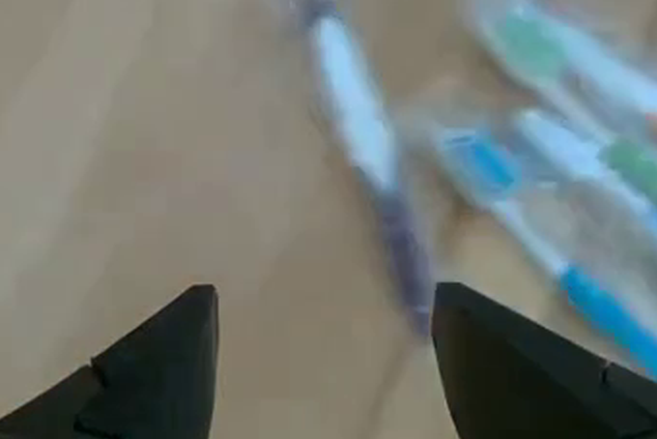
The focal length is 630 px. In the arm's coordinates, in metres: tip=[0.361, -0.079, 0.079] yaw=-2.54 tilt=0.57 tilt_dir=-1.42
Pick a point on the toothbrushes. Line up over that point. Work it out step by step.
Toothbrushes: pixel (646, 209)
Spot straight below the gripper: (224, 301)
Error right in the image ≈ 0.145 m
Error up in the image ≈ 0.031 m
Image right, in the arm's axes = (cos(yaw), sin(yaw)) = (cos(-2.54), sin(-2.54)) = (-0.824, -0.566)
Image up, in the arm's axes = (-sin(yaw), cos(yaw)) = (0.566, -0.824)
Move = error right · image right + error up · image up = 0.145 · (-0.824, -0.566) + 0.031 · (0.566, -0.824) = (-0.102, -0.108) m
Target = tip + move = (0.361, -0.079) + (-0.102, -0.108) = (0.259, -0.187) m
Length of the move = √((-0.102)² + (-0.108)²) = 0.149 m
Already lined up (within 0.02 m)? 0.149 ≥ 0.02, so no
